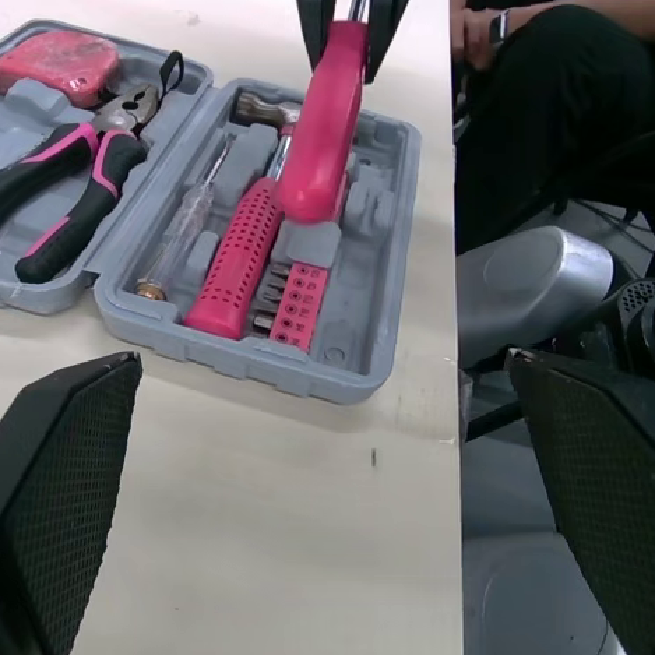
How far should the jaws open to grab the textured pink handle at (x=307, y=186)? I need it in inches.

0.8 inches.

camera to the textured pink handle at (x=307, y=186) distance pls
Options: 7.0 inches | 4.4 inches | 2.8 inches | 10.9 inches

7.0 inches

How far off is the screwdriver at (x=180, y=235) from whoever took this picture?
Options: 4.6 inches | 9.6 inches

9.6 inches

